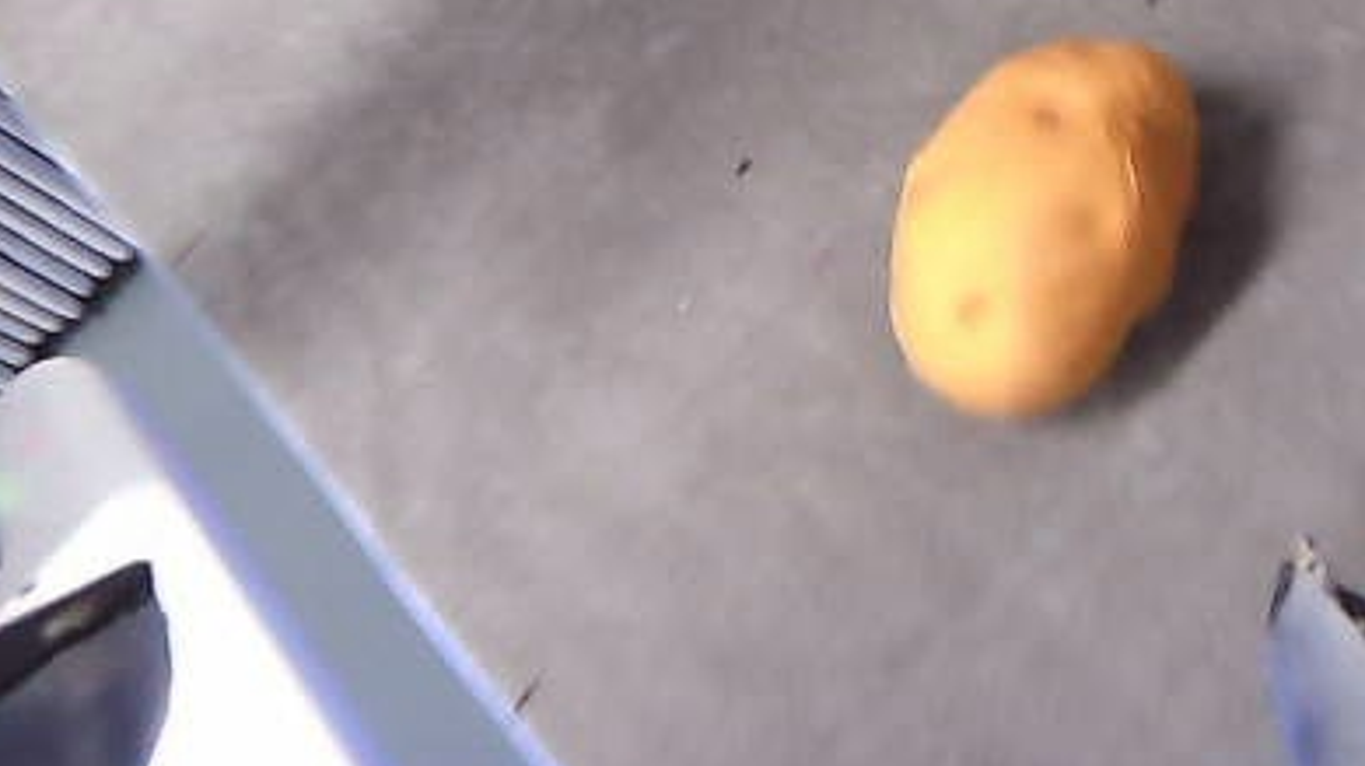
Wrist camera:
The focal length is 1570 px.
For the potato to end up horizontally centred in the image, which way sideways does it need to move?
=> left
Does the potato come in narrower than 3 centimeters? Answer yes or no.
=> no
